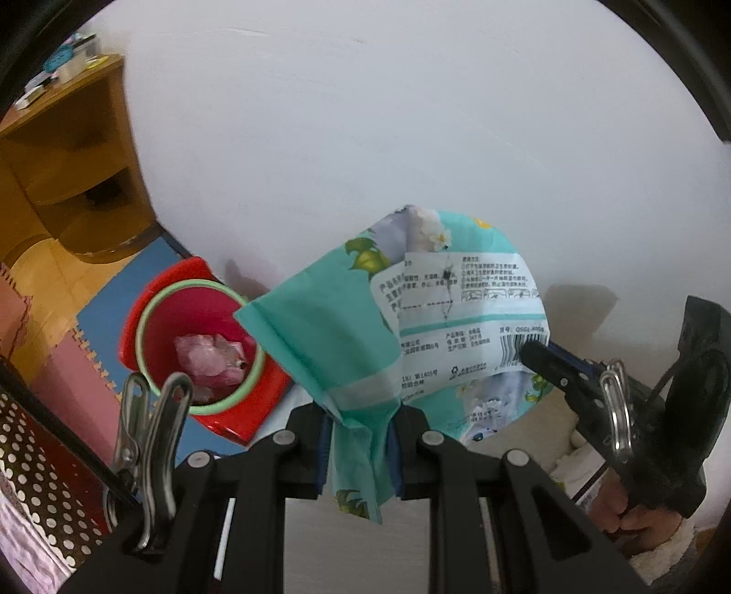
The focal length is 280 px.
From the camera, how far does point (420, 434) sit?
78mm

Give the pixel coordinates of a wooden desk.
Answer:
(59,173)

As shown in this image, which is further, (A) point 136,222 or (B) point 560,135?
(A) point 136,222

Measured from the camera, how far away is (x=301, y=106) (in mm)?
249

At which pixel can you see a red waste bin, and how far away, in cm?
(200, 340), 60.5 cm

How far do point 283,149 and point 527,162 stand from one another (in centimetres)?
28.9

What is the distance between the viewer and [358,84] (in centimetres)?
20.1

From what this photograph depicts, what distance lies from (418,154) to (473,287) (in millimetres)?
167

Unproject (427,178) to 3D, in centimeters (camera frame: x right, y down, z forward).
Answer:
(7.1, -12.9, 24.5)

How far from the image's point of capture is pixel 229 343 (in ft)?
2.181

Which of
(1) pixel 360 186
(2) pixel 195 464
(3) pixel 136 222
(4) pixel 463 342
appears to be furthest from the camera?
(3) pixel 136 222

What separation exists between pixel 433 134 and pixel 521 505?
0.261 meters

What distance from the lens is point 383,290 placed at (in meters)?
0.097

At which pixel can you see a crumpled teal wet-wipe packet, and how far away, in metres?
(360,329), 0.090 metres

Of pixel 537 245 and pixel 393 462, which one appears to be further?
pixel 537 245

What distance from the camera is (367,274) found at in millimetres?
96

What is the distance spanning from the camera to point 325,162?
0.299 meters

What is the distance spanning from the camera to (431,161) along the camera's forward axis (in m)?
0.229

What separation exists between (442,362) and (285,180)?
0.339 meters

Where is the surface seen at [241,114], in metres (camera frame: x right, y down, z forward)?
(-0.157, -0.275, 0.297)
